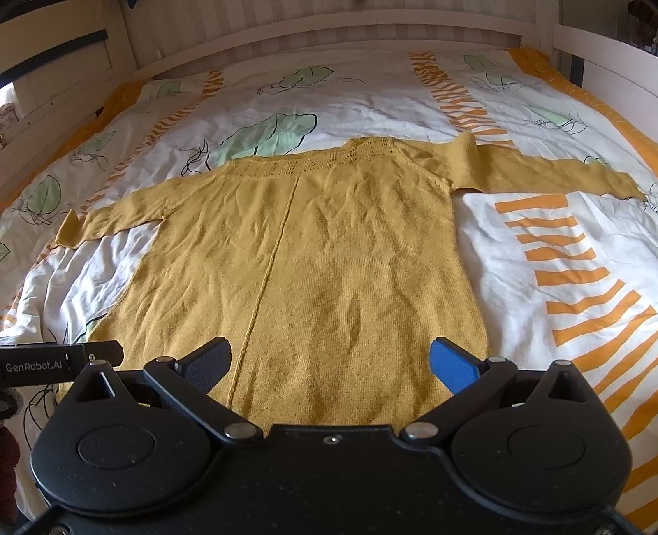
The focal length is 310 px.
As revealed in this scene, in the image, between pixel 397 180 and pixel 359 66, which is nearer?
pixel 397 180

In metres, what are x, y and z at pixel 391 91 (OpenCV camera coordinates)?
(0.144, -0.437, 0.659)

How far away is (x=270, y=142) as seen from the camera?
1.746ft

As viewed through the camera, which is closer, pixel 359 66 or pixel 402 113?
pixel 402 113

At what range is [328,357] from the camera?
21.5cm

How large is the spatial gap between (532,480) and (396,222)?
290 millimetres

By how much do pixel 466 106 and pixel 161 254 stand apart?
2.058ft

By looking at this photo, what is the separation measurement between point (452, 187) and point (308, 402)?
28.1cm

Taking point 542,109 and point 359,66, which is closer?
point 542,109

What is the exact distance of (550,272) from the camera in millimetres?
234

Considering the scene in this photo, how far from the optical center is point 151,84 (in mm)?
1008

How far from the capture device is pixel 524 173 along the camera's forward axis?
34.9 centimetres

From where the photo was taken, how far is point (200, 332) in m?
0.25

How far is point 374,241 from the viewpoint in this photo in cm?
29.5

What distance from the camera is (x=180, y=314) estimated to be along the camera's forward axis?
0.27m

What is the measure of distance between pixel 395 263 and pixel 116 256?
383 mm

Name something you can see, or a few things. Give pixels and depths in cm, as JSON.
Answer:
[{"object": "mustard-yellow knitted sweater", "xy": [312, 255], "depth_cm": 29.2}, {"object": "white duvet", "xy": [554, 230], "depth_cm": 27.1}]

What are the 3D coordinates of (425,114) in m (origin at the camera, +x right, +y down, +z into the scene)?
(0.183, -0.307, 0.534)
